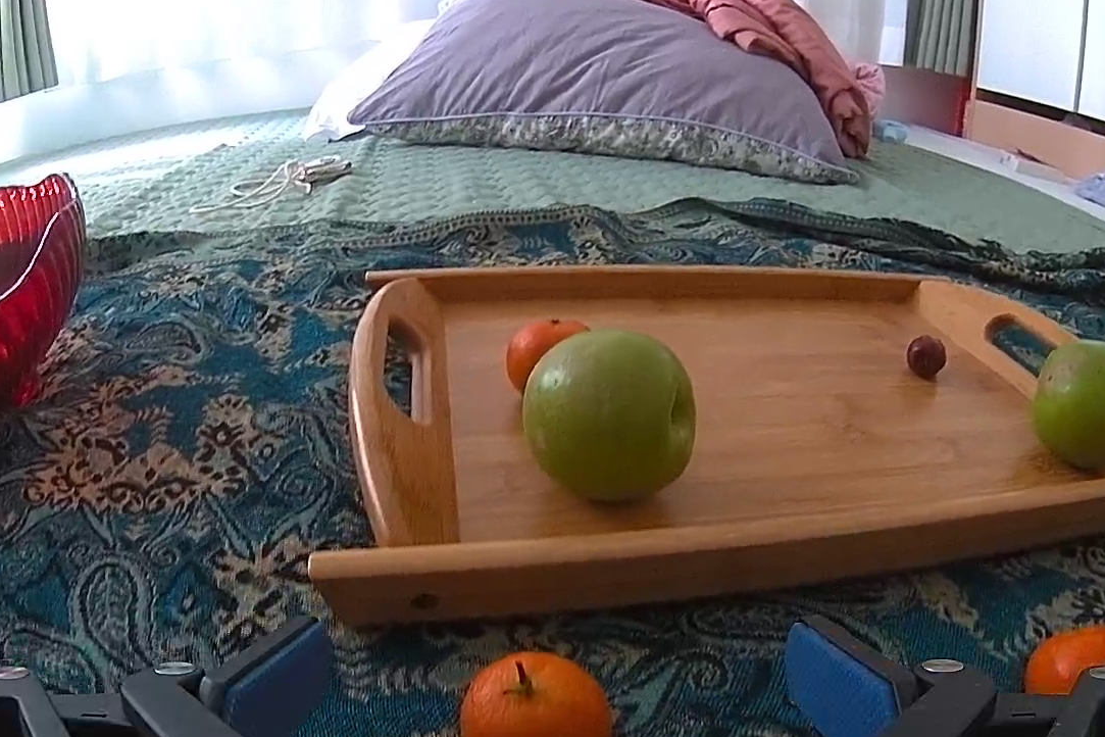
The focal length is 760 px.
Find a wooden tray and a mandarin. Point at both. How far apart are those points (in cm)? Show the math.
Wooden tray: pixel (405, 459), depth ≈ 24.6 cm
Mandarin: pixel (538, 720), depth ≈ 16.1 cm
Difference in the image plane ≈ 7.2 cm
Depth difference = 24.6 - 16.1 = 8.5 cm
Straight-line distance = sqrt(difference in the image plane^2 + depth difference^2) = sqrt(7.2^2 + 8.5^2) = 11.1 cm
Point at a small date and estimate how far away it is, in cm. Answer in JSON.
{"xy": [925, 357], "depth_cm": 35.7}
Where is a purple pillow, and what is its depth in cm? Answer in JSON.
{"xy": [599, 71], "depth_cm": 92.0}
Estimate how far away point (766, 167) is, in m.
0.896
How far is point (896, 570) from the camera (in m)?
0.235
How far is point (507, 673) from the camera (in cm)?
17.1
